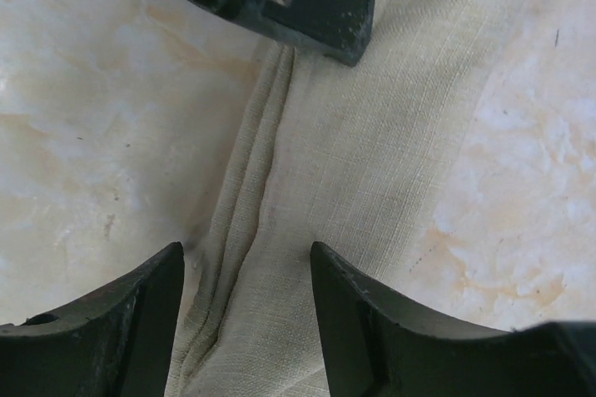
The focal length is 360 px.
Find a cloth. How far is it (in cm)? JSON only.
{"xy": [353, 131], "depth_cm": 13.8}
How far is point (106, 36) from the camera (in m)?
0.135
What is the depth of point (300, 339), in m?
0.143
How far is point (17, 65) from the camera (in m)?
0.132
